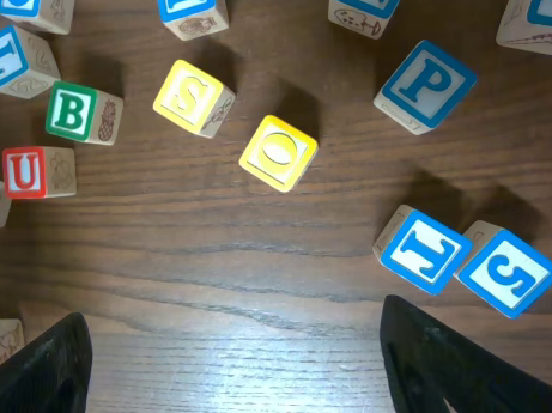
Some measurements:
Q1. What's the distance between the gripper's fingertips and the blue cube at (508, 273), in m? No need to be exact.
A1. roughly 0.15m

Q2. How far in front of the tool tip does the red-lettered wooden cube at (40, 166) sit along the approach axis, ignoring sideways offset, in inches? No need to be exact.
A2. roughly 6in

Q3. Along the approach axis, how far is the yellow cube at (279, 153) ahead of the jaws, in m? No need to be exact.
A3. roughly 0.11m

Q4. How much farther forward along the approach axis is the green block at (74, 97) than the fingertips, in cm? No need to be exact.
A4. roughly 15cm

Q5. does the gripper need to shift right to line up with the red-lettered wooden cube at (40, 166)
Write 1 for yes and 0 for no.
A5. 0

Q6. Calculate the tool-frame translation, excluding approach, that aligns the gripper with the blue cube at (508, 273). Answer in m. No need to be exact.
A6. 0.12m to the right, then 0.03m down

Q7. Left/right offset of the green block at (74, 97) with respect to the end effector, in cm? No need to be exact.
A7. 8cm to the left

